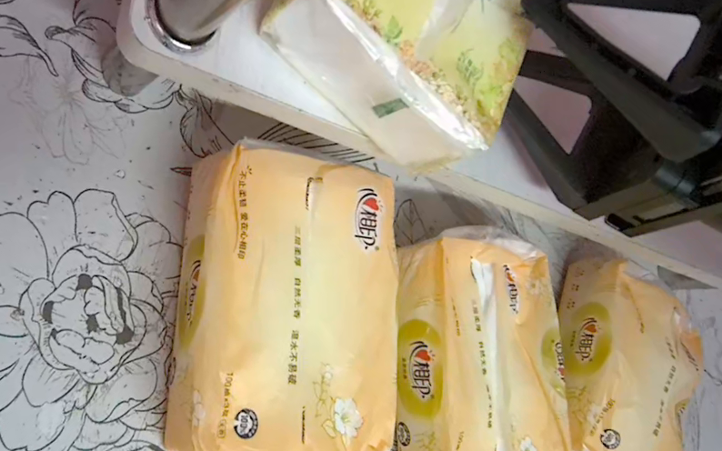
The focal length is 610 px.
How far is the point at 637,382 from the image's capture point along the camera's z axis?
415mm

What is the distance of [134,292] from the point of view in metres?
0.262

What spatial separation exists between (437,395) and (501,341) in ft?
0.166

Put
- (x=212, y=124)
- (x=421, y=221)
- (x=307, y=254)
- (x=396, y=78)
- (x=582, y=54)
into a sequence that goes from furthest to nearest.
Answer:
1. (x=421, y=221)
2. (x=212, y=124)
3. (x=307, y=254)
4. (x=582, y=54)
5. (x=396, y=78)

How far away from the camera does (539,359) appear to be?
377 mm

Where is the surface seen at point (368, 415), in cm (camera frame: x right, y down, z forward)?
(0.0, 7.9, 28.7)

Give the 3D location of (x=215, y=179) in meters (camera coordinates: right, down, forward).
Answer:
(-0.066, -0.019, 0.261)

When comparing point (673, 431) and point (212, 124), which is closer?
point (212, 124)

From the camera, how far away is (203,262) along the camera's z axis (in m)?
0.250

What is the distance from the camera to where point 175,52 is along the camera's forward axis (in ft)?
0.716

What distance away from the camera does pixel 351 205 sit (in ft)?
0.961

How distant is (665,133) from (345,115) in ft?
0.378

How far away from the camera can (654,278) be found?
1.492ft

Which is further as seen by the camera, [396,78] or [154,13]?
[396,78]

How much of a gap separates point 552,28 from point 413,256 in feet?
0.430

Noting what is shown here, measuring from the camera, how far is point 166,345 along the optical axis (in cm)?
27.0

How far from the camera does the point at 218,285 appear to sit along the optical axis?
248 millimetres

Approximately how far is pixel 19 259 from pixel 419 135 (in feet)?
0.563

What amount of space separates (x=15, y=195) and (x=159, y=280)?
7.3 centimetres

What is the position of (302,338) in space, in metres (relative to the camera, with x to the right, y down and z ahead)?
(-0.028, 0.046, 0.270)

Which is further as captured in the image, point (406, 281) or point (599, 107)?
point (406, 281)

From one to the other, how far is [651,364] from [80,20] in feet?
1.235

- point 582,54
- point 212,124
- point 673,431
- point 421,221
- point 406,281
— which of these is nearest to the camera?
point 582,54
